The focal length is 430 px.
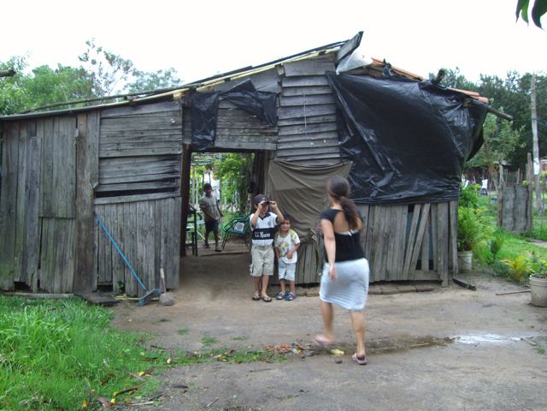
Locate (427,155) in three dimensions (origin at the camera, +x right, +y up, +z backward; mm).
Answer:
(2708, 878, -7605)

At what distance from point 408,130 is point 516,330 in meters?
3.57

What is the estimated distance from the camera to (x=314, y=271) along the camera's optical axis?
7.64 metres

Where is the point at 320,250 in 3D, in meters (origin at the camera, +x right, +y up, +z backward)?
(0.83, -0.78, -7.57)

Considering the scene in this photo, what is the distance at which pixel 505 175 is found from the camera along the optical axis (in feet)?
80.5

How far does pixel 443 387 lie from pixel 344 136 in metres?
4.69

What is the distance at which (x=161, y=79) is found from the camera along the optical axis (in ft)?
123

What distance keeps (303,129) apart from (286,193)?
1.16 m

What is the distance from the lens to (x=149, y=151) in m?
7.03

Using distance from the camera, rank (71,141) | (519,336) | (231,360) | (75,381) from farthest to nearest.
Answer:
(71,141)
(519,336)
(231,360)
(75,381)

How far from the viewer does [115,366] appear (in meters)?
4.13

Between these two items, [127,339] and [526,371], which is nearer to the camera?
[526,371]

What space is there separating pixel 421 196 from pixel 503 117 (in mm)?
1971

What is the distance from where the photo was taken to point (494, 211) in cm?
1948

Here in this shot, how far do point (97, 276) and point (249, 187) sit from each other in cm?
505

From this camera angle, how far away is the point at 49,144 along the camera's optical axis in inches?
268

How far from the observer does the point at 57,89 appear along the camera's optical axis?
19469mm

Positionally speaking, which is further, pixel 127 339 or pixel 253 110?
pixel 253 110

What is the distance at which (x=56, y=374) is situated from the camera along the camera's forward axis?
3.77 meters

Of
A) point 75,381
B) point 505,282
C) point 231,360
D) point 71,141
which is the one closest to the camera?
point 75,381

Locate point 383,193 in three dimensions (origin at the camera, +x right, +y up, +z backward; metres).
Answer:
(1.94, 0.22, -7.64)

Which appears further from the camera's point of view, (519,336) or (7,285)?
(7,285)

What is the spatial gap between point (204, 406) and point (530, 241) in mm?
13213
